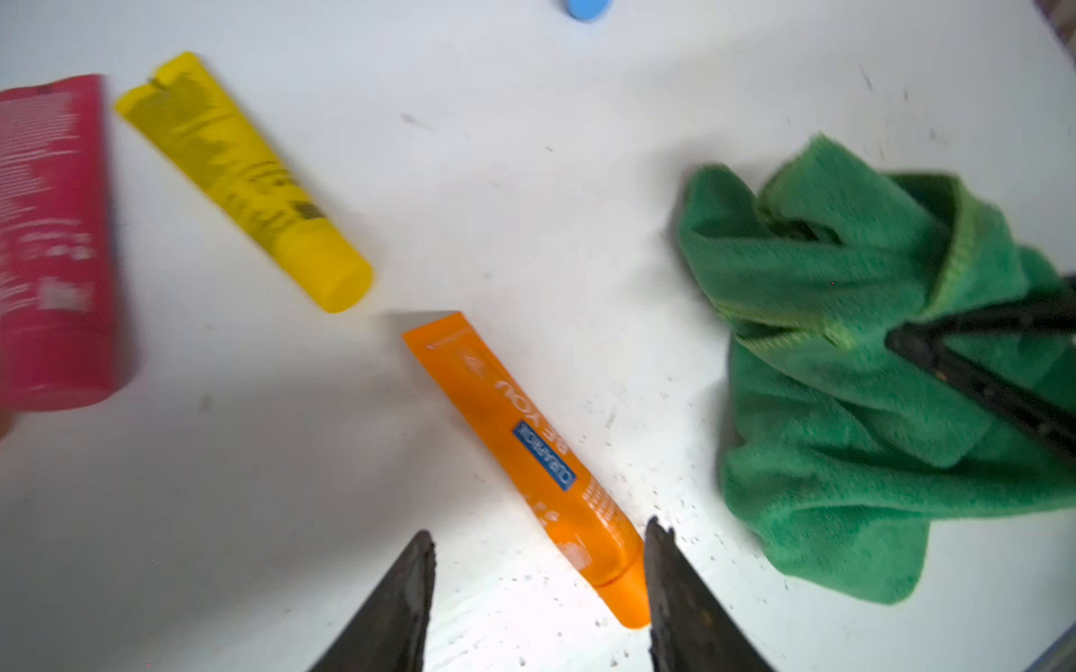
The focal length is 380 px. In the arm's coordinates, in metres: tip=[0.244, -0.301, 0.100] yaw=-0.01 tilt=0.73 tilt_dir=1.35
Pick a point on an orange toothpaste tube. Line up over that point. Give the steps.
Orange toothpaste tube: pixel (524, 453)
Where the gripper would land: (502, 489)
Gap right in the picture ≈ 0.007 m
Gap up in the picture ≈ 0.016 m
Picture right, in the arm's axes = (cos(yaw), sin(yaw)) = (cos(-0.01), sin(-0.01)) = (1.000, -0.010)
Picture up, in the arm's axes = (-sin(yaw), cos(yaw)) = (0.010, 1.000)
Move = gap right × picture right + gap up × picture up = 0.007 × (1.000, -0.010) + 0.016 × (0.010, 1.000) = (0.007, 0.016) m
Target = tip + move = (0.244, -0.301) + (0.007, 0.016) = (0.251, -0.285) m
Distance to move = √(0.007² + 0.016²) = 0.017 m
Already lined up (within 0.02 m)? 0.017 < 0.02, so yes
